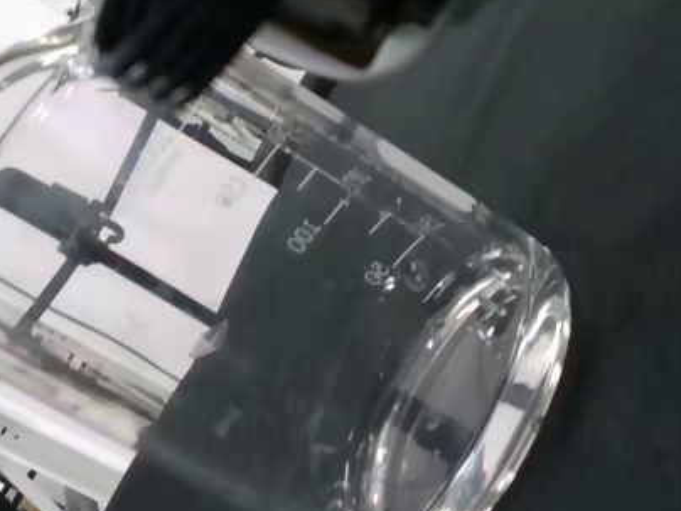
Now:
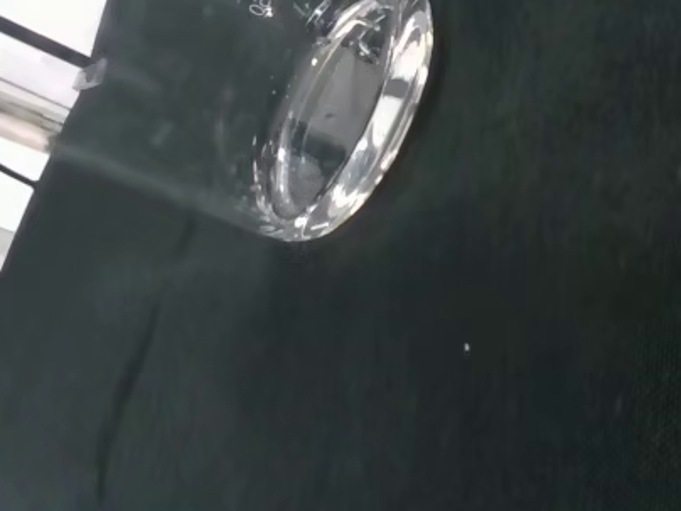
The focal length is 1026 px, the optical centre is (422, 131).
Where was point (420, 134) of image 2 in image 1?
[549, 452]
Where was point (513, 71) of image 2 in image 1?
[672, 386]
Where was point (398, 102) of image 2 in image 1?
[519, 412]
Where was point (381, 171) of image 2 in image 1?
[496, 495]
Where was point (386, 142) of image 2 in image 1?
[503, 460]
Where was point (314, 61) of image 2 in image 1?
[430, 344]
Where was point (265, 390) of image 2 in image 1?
out of view
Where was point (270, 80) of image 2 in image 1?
[375, 363]
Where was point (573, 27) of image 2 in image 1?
out of view
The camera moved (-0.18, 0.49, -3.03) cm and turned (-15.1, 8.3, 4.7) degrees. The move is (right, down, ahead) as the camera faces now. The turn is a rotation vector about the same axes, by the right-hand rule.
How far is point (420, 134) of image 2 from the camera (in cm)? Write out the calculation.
Match in image 1: (549, 452)
Lens distortion: small
Without the rotation = (549, 452) rotated by (15.1, -8.3, -4.7) degrees = (410, 165)
Parallax in y = 165 - 134 = 31 px
Pixels from centre = 165 - 131 = 34 px
Depth = (focal length * move down - pixels from centre * move ahead) / parallax = (1026 * 0.49 - 34 * (-3.03)) / 31 = (502.74 - (-103.02)) / 31 = 605.76 / 31 = 19.5 cm
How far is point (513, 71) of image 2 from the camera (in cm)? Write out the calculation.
Match in image 1: (672, 386)
Lens distortion: small
Without the rotation = (672, 386) rotated by (15.1, -8.3, -4.7) degrees = (522, 93)
Parallax in y = 93 - 71 = 22 px
Pixels from centre = 93 - 131 = -38 px
Depth = (focal length * move down - pixels from centre * move ahead) / parallax = (1026 * 0.49 - (-38) * (-3.03)) / 22 = (502.74 - 115.14) / 22 = 387.6 / 22 = 17.6 cm
